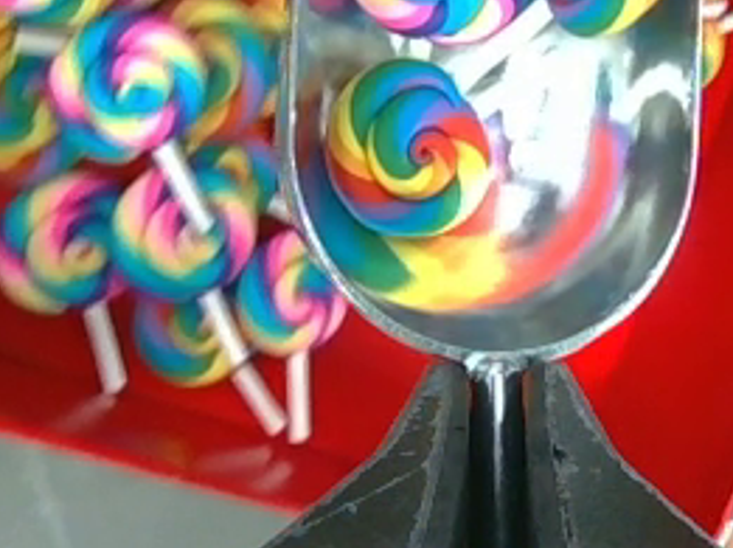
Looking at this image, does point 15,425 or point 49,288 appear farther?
point 49,288

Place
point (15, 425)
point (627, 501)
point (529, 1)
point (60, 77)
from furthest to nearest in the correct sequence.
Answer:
point (60, 77)
point (15, 425)
point (529, 1)
point (627, 501)

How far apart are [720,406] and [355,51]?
12.9 centimetres

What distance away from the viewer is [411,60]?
13.7 cm

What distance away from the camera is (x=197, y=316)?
0.715ft

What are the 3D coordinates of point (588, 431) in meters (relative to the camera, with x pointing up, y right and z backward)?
(-0.017, 0.024, -0.115)

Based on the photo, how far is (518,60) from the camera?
137 mm

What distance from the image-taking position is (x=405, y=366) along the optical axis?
24.7 cm

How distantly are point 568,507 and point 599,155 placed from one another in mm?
58

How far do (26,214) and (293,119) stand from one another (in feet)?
0.28

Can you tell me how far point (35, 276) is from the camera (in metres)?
0.21

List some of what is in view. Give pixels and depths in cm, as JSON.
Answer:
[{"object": "shiny scoop", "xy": [492, 316], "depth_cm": 13.4}]

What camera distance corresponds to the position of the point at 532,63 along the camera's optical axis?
0.449ft

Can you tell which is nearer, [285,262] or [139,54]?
[139,54]

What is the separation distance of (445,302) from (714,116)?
15.6cm

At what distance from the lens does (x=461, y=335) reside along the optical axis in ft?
0.44

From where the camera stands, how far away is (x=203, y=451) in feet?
0.67

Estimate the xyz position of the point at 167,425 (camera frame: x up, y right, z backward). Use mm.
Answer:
(-28, -36, -210)
